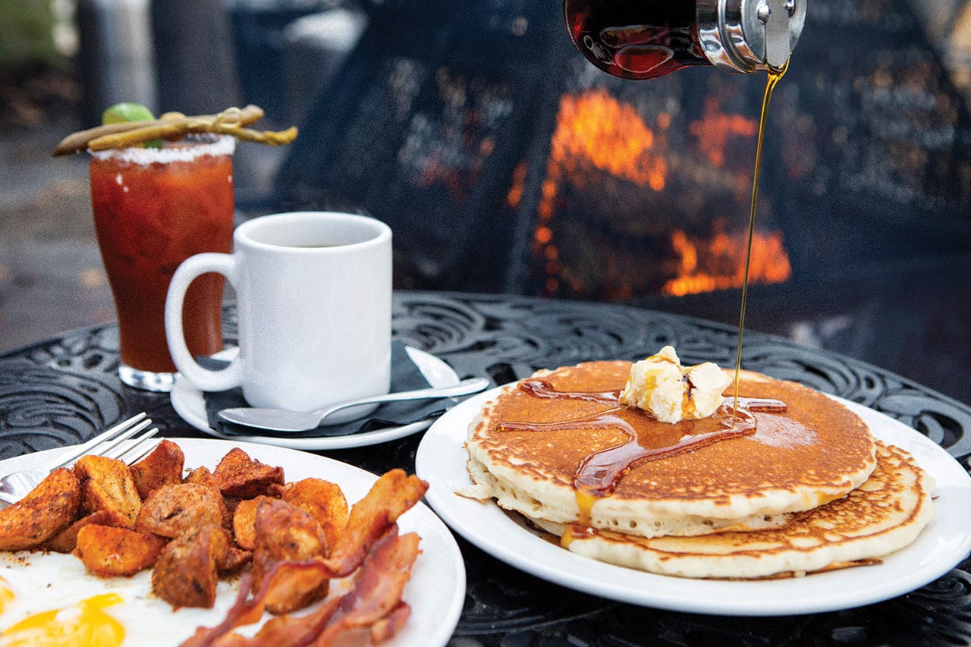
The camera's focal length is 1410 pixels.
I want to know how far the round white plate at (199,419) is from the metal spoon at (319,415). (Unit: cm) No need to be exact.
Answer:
6 cm
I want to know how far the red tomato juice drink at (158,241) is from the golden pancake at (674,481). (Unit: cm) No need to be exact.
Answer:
33 cm
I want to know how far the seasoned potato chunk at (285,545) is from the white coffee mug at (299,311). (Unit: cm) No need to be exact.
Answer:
18 cm
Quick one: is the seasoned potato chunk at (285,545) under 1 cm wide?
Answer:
No
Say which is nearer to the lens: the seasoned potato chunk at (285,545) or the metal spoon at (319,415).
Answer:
The seasoned potato chunk
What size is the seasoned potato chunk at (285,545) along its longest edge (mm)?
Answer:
43 mm
